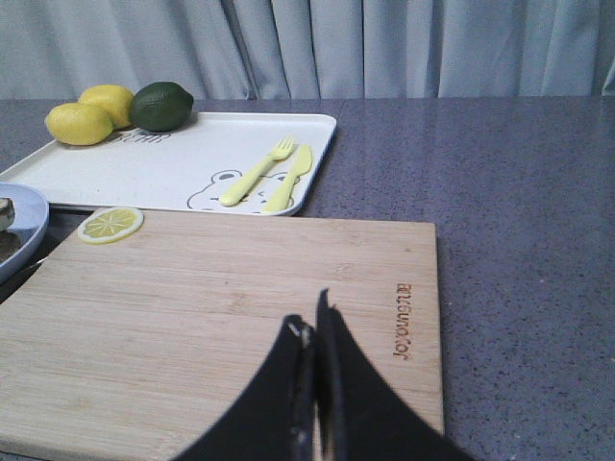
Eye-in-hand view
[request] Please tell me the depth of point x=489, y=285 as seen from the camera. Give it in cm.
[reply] 36.5 centimetres.
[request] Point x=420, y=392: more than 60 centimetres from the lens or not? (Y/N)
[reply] N.
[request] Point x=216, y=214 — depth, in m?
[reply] 0.450 metres, roughly.
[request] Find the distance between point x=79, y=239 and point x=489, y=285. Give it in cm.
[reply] Close to 35.3 centimetres.
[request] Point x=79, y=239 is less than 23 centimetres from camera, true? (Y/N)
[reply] N.
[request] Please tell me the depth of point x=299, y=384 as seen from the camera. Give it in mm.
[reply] It's 82 millimetres away.
